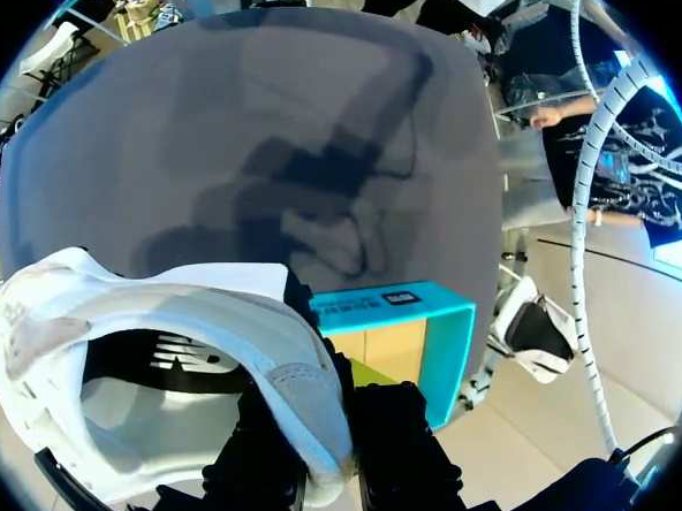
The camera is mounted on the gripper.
Tell me the distance between the camera and the shoebox at pixel (x=410, y=319). Give it in m.
0.328
Which is farther out, the surface at (x=501, y=441) or the surface at (x=237, y=254)?
surface at (x=501, y=441)
So how far away from us is the surface at (x=470, y=254) in this picture? Give it in m.
0.507
In the actual world, the surface at (x=501, y=441) is how far from the shoebox at pixel (x=410, y=319)? Give it in m.
1.979
Range to the surface at (x=326, y=195)? Give it in m.
0.410
What's the depth to the surface at (x=319, y=228)? Give it in m.
0.416
